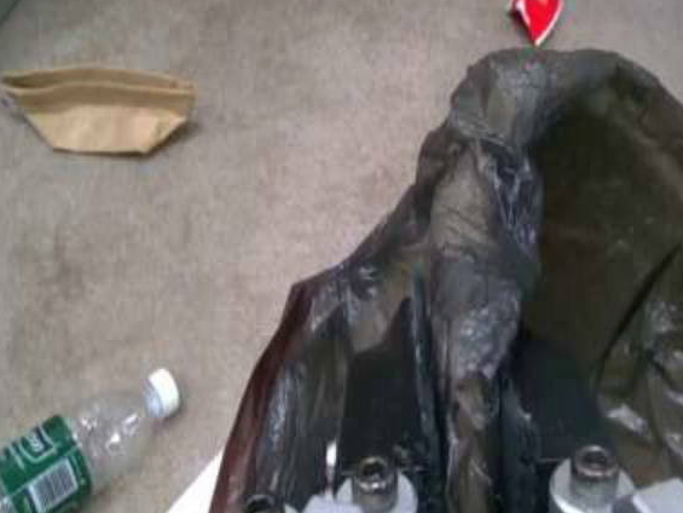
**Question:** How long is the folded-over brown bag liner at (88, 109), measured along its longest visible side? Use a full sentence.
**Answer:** A ruler laid along the folded-over brown bag liner at (88, 109) would read about 0.201 m.

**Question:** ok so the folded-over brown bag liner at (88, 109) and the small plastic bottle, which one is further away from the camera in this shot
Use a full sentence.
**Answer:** Between the folded-over brown bag liner at (88, 109) and the small plastic bottle, the more distant from the lens is the folded-over brown bag liner.

